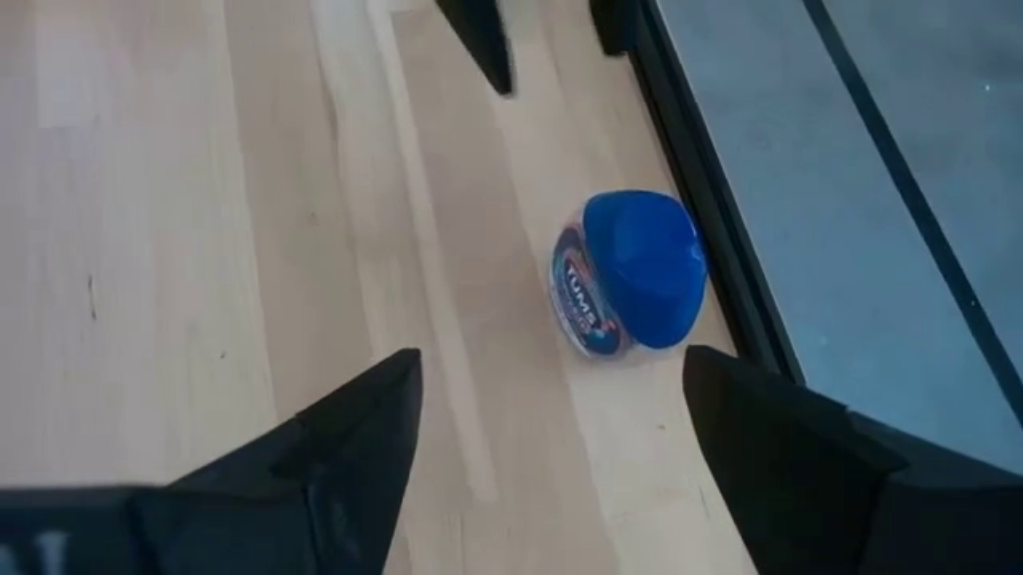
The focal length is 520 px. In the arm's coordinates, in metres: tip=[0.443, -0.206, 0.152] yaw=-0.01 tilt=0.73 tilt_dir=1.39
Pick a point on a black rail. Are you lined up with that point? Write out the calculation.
Black rail: at (702, 176)
Going straight down, the gripper lands at: (484, 434)
Offset right in the image: about 0.129 m
Offset up in the image: about 0.153 m
Image right, in the arm's axes = (cos(yaw), sin(yaw)) = (cos(-0.01), sin(-0.01)) = (1.000, -0.010)
Image up, in the arm's axes = (-sin(yaw), cos(yaw)) = (0.010, 1.000)
Move = offset right * image right + offset up * image up = 0.129 * (1.000, -0.010) + 0.153 * (0.010, 1.000) = (0.131, 0.152) m
Goal = tip + move = (0.443, -0.206) + (0.131, 0.152) = (0.574, -0.054) m
Length of the move = sqrt(0.131^2 + 0.152^2) = 0.201 m
Lined up (within 0.02 m)? 0.201 >= 0.02, so no
